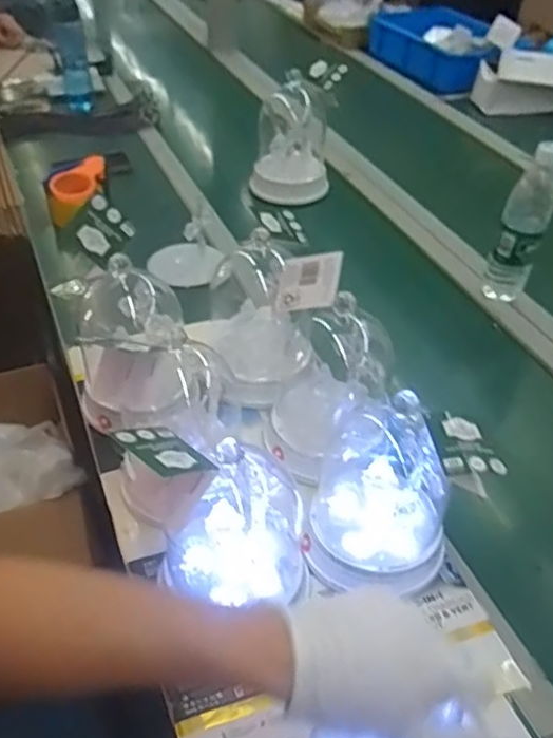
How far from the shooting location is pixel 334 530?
653 mm

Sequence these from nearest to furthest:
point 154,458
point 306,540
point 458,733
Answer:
point 458,733
point 154,458
point 306,540

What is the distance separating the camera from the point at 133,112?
1.600 m

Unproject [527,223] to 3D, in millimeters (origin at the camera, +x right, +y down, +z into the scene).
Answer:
(367, -205, 1011)

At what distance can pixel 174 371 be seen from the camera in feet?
2.114

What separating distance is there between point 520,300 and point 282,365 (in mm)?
435

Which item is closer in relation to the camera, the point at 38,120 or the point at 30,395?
the point at 30,395

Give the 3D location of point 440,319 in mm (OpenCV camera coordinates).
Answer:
(276, -76, 1127)

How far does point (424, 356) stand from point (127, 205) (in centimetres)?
67.1

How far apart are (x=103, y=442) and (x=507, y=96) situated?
1.395 metres

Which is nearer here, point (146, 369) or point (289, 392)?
point (146, 369)

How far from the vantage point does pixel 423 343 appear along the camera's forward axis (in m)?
1.141

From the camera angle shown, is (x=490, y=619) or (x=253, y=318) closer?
(x=490, y=619)

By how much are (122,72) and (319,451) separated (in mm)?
1446

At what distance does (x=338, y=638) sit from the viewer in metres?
0.335

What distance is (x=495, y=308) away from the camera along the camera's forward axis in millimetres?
1081

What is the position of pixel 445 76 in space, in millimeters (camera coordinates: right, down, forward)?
(438, -744, 1854)

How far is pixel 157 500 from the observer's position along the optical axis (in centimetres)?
52.7

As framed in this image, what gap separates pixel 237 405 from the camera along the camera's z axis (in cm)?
81.7

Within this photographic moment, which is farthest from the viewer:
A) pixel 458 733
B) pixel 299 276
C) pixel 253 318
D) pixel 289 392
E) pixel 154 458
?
pixel 253 318

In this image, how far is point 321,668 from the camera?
32.9 cm

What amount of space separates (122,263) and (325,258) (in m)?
0.223

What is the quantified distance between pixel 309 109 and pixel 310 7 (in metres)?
1.110
